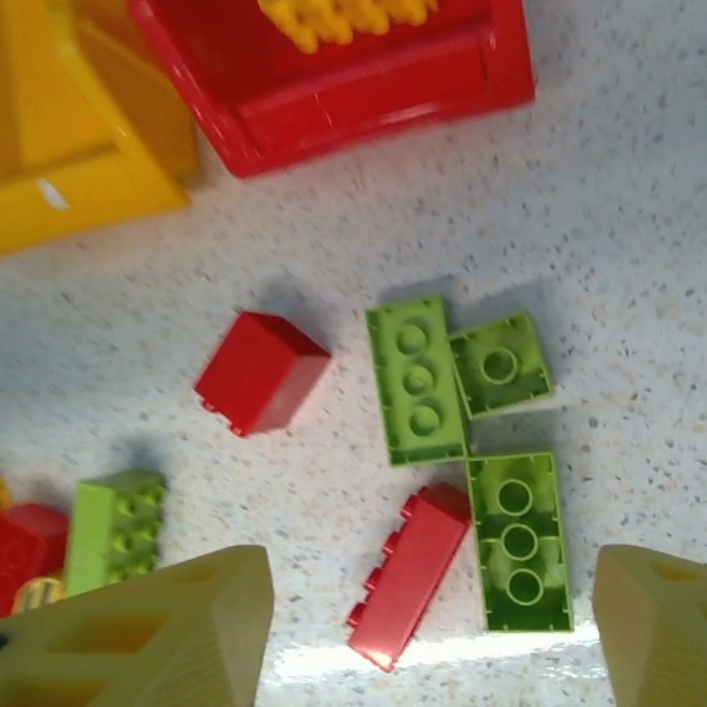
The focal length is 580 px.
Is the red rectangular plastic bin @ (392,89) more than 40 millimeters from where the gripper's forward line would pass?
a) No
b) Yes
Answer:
b)
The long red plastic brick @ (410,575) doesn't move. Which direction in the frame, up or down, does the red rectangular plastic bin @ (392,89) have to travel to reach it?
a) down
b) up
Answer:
a)
